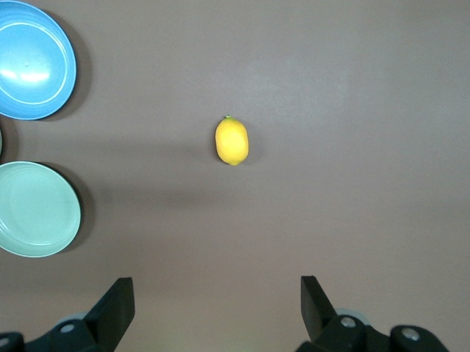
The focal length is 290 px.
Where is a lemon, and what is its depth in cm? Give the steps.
Location: (232, 141)
Edge pixels: (231, 117), (231, 165)
Span in pixels = 165 - 117 = 48 px
Actual span: about 8.7 cm
Distance = focal length * actual span / span in pixels = 290 * 8.7 / 48 = 52.6 cm
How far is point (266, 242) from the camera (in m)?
0.601
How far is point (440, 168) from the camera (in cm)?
57.9
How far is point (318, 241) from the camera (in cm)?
60.4
